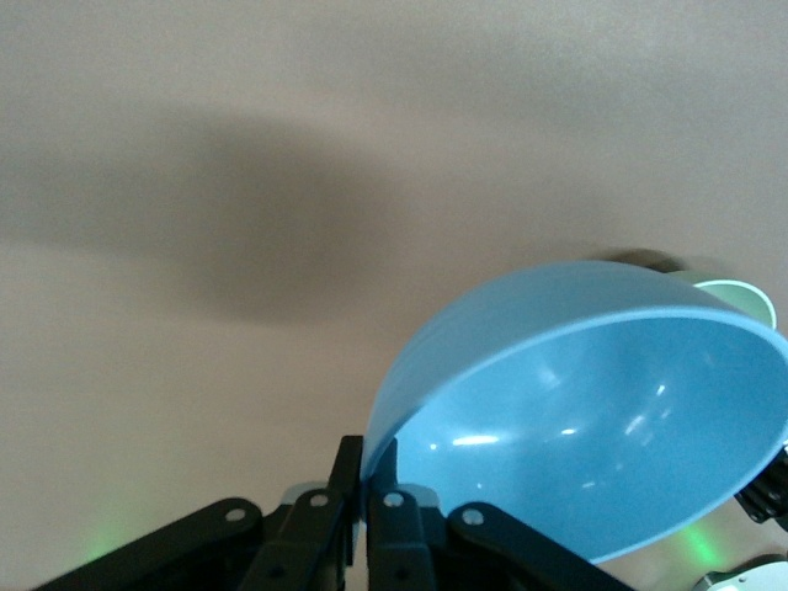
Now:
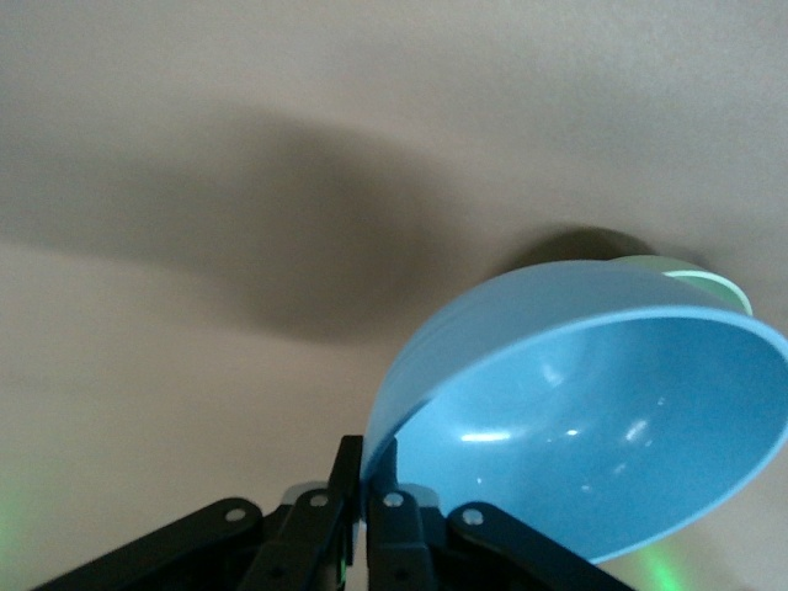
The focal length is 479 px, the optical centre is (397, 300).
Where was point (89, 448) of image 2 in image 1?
[225, 466]
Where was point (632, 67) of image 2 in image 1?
[669, 136]
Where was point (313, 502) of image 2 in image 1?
on the gripper
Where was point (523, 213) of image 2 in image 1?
[586, 249]
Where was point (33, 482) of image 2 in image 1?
[177, 497]
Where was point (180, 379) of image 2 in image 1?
[307, 402]
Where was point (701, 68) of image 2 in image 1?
[721, 132]
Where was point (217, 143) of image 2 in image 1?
[356, 217]
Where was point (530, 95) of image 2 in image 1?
[593, 162]
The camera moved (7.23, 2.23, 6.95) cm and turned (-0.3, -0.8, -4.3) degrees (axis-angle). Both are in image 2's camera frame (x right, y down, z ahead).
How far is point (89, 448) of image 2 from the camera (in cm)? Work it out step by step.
In image 1: (225, 466)
Lens distortion: small
With the camera's turn undone = (225, 466) rotated by (0.3, 0.8, 4.3) degrees = (221, 449)
Disparity in x = 221 - 89 = 132 px
Pixels from centre = 221 - 397 = -176 px
Depth = (focal length · move right - pixels from centre · move ahead) / disparity = (479 · 7.23 - (-176) · 6.95) / 132 = (3463.17 - (-1223.2)) / 132 = 4686.37 / 132 = 35.5 cm
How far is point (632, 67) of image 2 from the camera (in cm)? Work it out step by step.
In image 1: (669, 136)
Lens distortion: small
With the camera's turn undone = (669, 136) rotated by (0.3, 0.8, 4.3) degrees = (690, 153)
Disparity in y = 153 - 67 = 86 px
Pixels from centre = 153 - 300 = -147 px
Depth = (focal length · move down - pixels from centre · move ahead) / disparity = (479 · 2.23 - (-147) · 6.95) / 86 = (1068.17 - (-1021.65)) / 86 = 2089.82 / 86 = 24.3 cm
